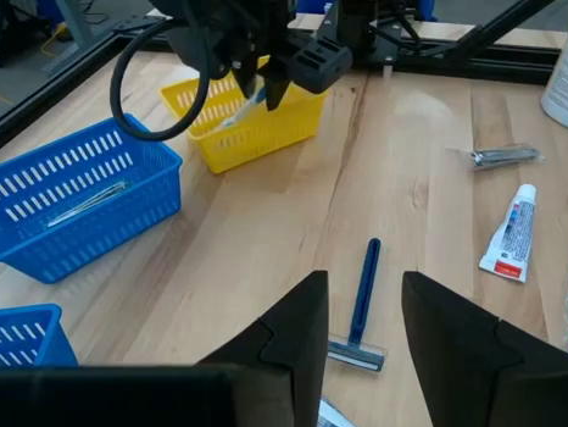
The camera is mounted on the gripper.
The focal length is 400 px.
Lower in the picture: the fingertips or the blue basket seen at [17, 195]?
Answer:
the fingertips
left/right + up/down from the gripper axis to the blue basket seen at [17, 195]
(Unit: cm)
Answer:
left 29.3 centimeters, down 4.1 centimeters
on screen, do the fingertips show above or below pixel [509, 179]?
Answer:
below
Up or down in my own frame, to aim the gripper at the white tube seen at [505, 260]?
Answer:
down
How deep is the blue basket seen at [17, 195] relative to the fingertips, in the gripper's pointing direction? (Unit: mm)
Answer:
241 millimeters
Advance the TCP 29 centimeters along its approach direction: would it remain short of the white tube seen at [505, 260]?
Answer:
no
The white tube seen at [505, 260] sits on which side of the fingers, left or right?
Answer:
right
